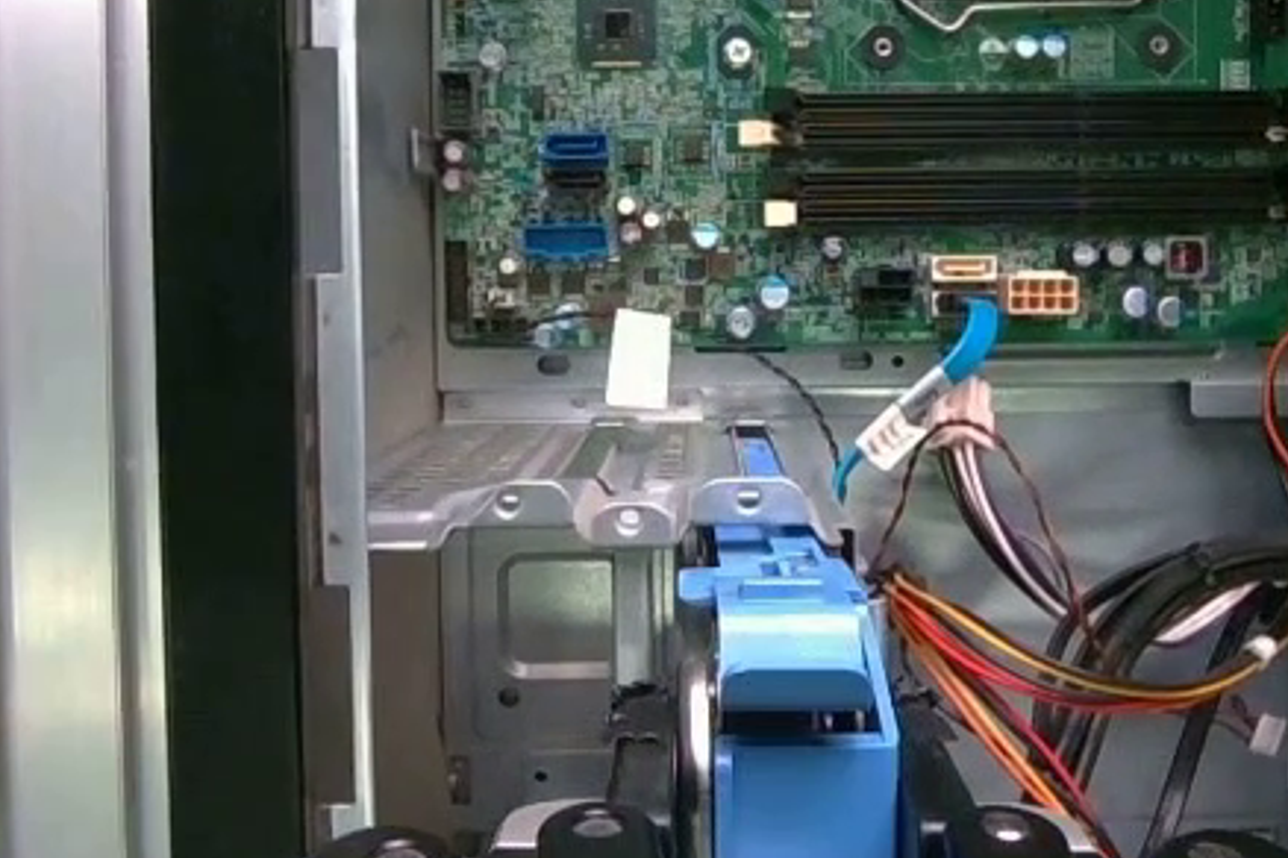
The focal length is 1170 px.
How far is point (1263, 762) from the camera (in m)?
0.330
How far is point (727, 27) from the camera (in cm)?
31.5
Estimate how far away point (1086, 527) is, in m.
0.329
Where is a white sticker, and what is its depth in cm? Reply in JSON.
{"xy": [639, 336], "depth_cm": 26.7}
